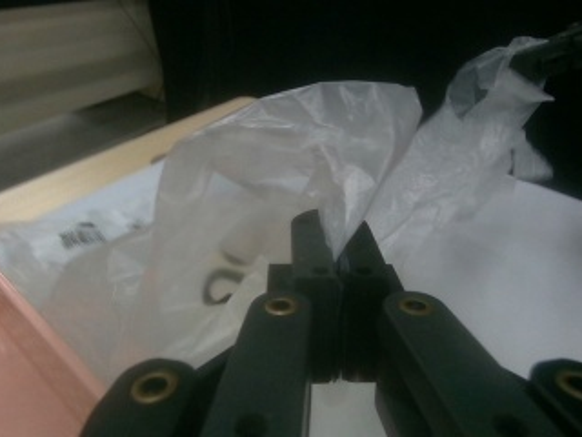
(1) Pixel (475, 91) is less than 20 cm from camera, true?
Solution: no
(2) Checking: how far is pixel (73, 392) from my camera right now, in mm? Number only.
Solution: 208
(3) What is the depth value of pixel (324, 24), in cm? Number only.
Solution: 114.3
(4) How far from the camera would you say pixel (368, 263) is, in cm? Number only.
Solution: 8.9
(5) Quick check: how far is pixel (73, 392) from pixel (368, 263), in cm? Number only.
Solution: 19.7
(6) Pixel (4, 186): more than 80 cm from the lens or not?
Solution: yes
